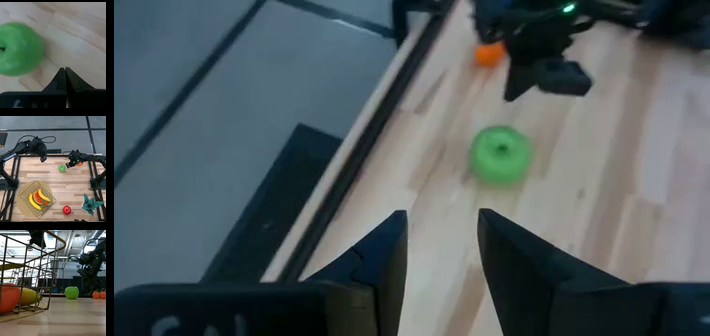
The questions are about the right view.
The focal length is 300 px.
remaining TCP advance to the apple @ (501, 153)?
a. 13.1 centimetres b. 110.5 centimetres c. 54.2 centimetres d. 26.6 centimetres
d. 26.6 centimetres
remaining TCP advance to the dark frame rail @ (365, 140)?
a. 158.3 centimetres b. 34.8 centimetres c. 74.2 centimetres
b. 34.8 centimetres
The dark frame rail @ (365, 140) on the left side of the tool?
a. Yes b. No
a. Yes
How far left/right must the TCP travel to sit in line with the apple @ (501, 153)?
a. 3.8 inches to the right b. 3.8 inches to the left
a. 3.8 inches to the right
